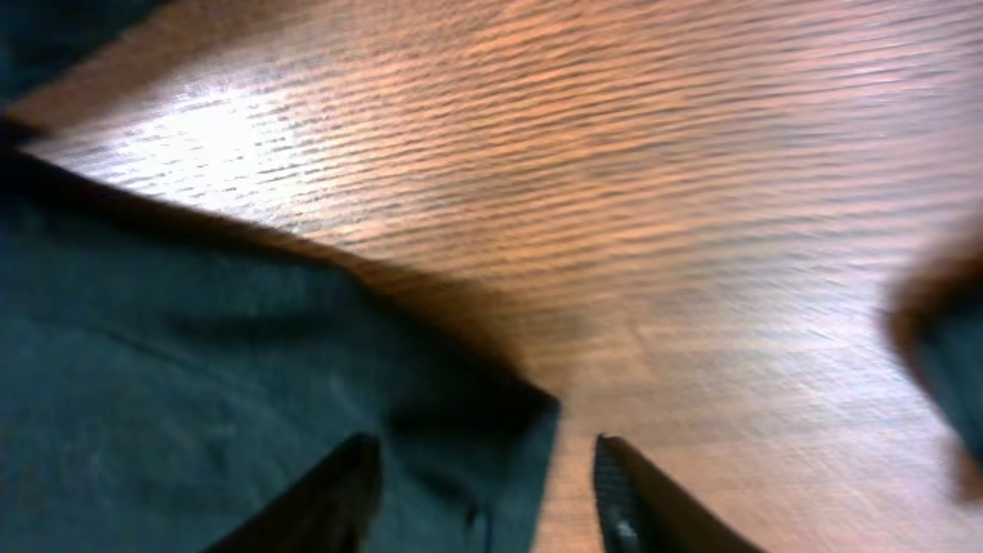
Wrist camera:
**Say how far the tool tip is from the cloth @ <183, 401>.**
About 0.089 metres.

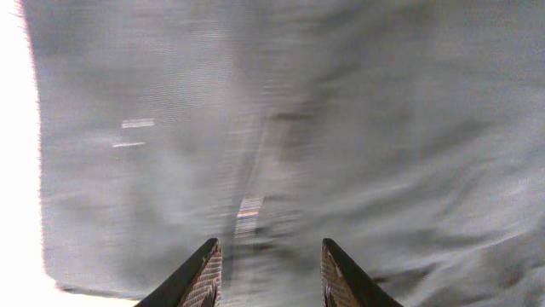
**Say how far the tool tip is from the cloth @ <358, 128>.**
About 0.088 metres.

